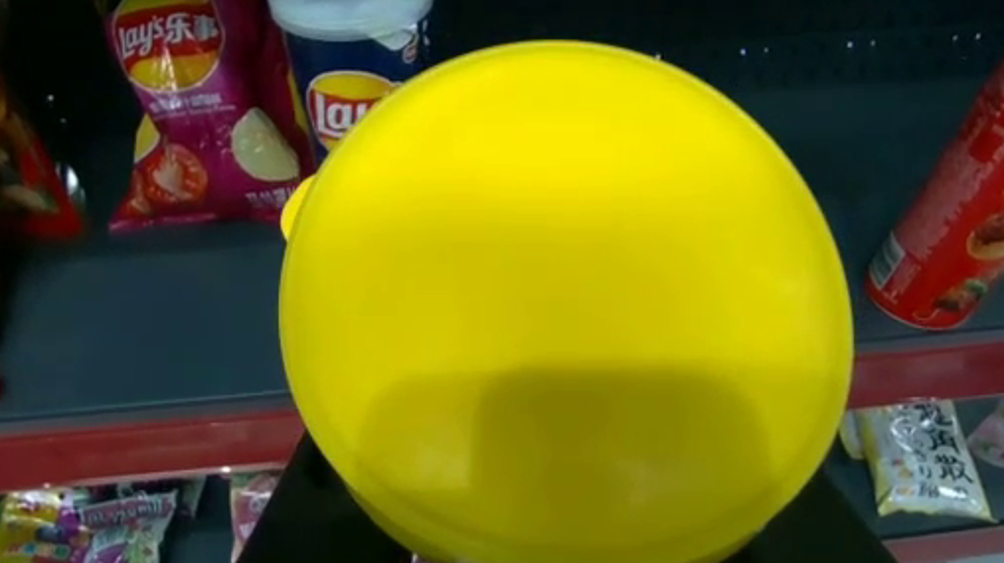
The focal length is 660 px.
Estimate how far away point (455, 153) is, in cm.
7.4
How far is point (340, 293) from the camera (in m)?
0.070
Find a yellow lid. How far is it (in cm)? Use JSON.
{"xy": [564, 309], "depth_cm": 6.8}
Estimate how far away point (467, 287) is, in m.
0.069
